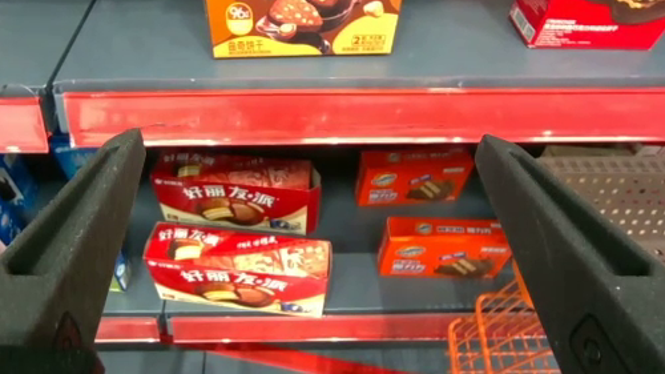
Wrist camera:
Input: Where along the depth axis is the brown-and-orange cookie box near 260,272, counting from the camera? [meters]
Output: 0.505
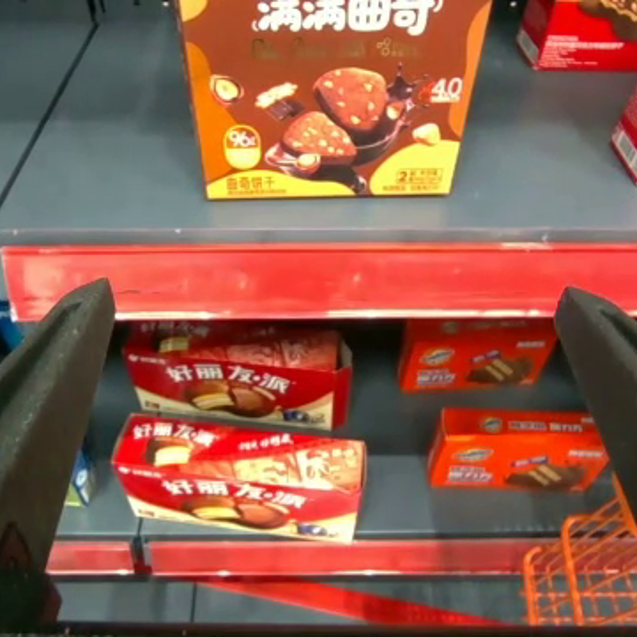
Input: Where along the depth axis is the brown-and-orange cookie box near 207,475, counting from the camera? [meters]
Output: 0.501
